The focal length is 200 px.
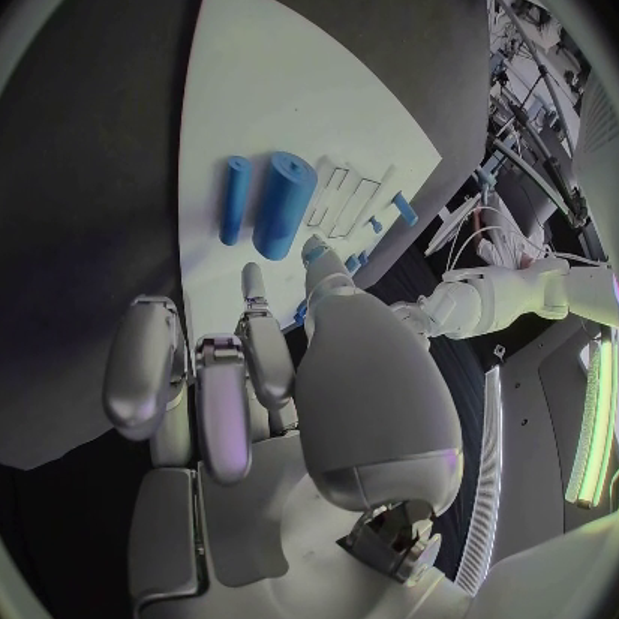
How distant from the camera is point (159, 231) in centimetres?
10.4

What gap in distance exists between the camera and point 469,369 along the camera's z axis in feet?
6.299

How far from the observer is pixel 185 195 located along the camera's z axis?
0.097 metres

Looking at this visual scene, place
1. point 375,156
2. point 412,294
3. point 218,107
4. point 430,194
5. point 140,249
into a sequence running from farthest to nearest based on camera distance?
point 412,294 > point 430,194 > point 375,156 > point 140,249 > point 218,107

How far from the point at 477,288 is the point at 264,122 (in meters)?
0.411

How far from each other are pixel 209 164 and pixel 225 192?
0.017 meters

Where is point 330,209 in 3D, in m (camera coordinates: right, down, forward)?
(0.020, -0.077, 0.183)

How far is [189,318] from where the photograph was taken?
18.1cm

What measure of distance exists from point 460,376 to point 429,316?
2.004 m

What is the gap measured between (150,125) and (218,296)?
149 mm

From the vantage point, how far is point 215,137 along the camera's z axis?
85 mm

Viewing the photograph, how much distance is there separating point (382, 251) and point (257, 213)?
1.486 feet

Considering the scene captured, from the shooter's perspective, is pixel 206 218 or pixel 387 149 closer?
pixel 206 218

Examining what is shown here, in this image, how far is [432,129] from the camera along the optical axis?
7.86 inches

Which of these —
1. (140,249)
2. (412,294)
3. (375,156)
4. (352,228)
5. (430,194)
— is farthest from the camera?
(412,294)

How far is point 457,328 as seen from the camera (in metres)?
0.324

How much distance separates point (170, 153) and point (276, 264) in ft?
0.507

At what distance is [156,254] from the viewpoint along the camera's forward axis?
112 millimetres

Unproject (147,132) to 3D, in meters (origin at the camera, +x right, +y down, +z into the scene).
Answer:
(-0.075, -0.068, 0.062)

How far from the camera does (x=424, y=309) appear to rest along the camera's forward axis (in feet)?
1.232

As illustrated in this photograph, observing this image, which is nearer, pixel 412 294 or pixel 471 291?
pixel 471 291

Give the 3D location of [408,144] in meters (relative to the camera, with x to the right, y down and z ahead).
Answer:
(0.119, -0.158, 0.195)

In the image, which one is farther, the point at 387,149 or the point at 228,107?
the point at 387,149
